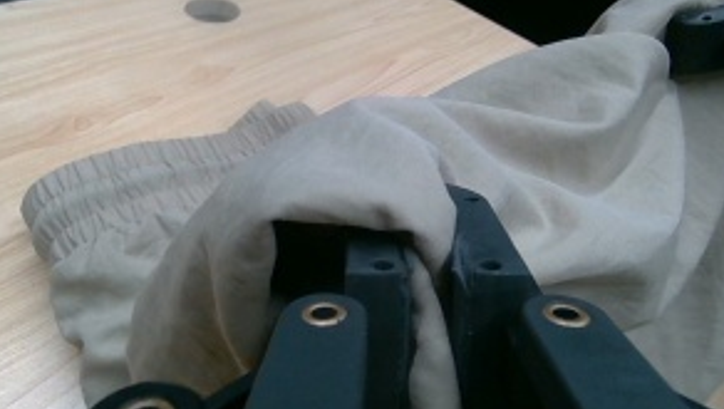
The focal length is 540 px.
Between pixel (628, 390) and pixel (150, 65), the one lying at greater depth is pixel (150, 65).
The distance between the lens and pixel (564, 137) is 161 mm.
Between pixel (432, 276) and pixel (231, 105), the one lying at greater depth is pixel (231, 105).
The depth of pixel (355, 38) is 504 mm.
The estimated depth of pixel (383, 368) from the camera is 81 mm.
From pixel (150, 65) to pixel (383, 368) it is 398 mm.
